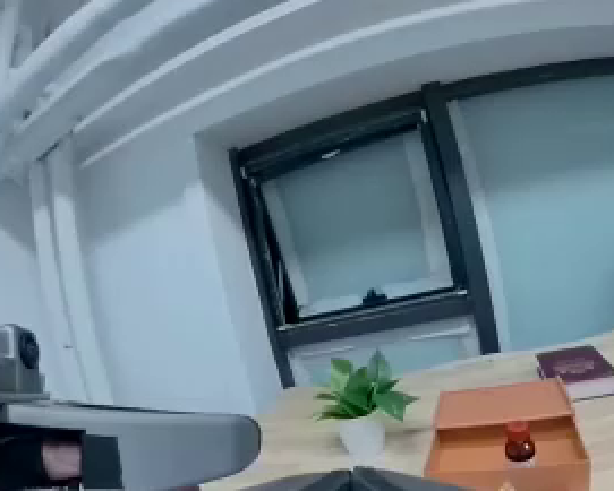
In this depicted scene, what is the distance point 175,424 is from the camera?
4.62 inches

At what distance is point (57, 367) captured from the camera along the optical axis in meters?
1.391

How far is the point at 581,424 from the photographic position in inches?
17.69

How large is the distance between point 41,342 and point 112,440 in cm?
186.0

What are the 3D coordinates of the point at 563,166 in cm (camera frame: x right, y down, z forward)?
(104.6, -36.9, 120.6)

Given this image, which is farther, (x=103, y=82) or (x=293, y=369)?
(x=293, y=369)

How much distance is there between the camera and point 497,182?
1.303m

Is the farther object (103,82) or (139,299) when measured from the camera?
(139,299)

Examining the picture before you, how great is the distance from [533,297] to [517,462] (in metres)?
1.094

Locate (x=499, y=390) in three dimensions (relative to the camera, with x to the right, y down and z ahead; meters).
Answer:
(0.378, 0.280, 0.570)

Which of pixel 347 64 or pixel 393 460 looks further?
pixel 347 64

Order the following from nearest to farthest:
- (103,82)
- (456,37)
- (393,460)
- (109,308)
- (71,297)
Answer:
(393,460) → (456,37) → (103,82) → (71,297) → (109,308)

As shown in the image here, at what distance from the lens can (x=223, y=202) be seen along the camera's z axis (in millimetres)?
1470

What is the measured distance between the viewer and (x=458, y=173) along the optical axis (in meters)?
1.263

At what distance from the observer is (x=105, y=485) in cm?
9.7

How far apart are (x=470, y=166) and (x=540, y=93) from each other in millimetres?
462

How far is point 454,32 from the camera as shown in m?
1.057

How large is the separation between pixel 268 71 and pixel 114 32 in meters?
0.560

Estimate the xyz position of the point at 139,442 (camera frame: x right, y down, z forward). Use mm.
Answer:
(-63, 69, 107)

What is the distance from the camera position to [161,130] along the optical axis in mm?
1440

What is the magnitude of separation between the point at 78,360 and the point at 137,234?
0.617 meters

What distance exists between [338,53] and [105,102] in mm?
905

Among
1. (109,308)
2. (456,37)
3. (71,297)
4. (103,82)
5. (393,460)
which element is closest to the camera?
(393,460)
